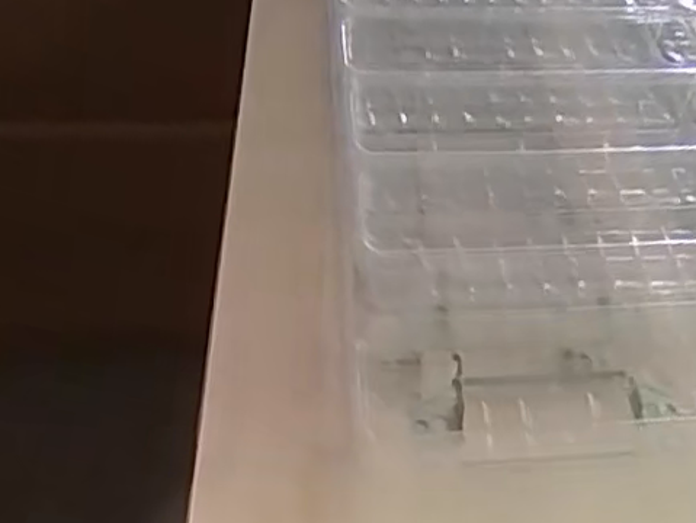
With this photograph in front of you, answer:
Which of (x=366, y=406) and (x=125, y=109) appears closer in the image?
(x=366, y=406)

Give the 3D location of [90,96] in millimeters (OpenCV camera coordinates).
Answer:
(-270, -177, 971)

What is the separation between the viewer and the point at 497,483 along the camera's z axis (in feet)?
1.071

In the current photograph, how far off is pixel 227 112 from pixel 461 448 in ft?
2.073

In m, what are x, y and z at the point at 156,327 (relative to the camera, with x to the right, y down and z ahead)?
(-0.246, 0.087, 1.179)

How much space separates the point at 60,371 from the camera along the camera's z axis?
123.1cm

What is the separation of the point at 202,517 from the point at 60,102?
74.6 cm

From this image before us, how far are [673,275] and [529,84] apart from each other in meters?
0.110

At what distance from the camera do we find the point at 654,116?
0.380m

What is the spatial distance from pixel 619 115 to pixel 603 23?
0.058m

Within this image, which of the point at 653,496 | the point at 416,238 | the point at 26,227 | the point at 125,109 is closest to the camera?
the point at 653,496

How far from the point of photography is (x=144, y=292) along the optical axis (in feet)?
3.773

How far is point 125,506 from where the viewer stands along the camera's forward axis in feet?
4.210

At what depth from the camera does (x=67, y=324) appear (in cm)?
119.8

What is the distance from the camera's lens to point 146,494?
1284 millimetres

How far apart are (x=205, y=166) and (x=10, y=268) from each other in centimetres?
34.8

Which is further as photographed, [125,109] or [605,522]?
[125,109]

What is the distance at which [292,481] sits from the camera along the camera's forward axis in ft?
1.137

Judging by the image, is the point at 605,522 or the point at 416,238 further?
the point at 416,238

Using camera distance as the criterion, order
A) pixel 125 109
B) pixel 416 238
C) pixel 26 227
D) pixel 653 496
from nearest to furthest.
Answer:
pixel 653 496, pixel 416 238, pixel 125 109, pixel 26 227

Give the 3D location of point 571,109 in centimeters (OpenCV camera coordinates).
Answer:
(10.2, -6.9, 38.0)

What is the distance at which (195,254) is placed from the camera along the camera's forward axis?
1.088m

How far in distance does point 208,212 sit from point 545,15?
0.672 m
